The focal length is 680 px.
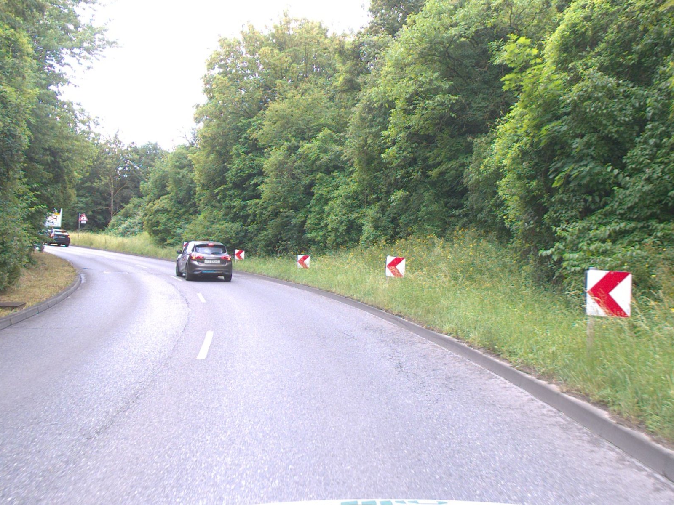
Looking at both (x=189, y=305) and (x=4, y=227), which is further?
(x=189, y=305)

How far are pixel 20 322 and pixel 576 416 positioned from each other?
10.5 meters

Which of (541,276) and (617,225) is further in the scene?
(541,276)

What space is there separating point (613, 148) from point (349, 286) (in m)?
8.93

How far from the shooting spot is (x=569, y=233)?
468 inches

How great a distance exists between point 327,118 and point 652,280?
30.7m

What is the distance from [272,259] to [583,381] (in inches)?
1101

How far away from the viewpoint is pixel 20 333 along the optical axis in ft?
38.9

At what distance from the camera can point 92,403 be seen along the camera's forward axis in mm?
6794

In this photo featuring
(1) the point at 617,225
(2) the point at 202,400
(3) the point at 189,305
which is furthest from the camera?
(3) the point at 189,305

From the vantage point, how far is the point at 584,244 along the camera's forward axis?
1183 cm

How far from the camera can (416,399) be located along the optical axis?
6990 millimetres

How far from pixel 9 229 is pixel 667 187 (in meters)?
13.2

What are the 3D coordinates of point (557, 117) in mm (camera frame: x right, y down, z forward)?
(4445, -2590, 13542)

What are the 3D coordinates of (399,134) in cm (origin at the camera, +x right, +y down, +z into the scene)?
(224, -409, 2450)

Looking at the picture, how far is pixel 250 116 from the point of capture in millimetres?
49826

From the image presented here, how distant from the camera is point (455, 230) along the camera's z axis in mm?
22193

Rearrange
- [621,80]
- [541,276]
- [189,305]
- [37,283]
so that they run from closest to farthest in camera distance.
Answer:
[621,80] < [541,276] < [189,305] < [37,283]

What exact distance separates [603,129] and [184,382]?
333 inches

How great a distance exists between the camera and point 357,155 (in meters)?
27.4

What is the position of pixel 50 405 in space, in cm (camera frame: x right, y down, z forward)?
(-279, 142, 673)

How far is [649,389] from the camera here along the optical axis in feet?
18.4

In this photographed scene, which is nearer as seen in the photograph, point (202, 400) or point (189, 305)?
point (202, 400)
